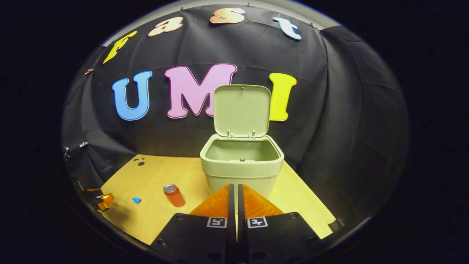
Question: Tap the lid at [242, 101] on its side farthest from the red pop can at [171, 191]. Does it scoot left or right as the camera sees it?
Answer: left

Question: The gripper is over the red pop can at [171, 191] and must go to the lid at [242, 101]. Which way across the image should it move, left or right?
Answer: right

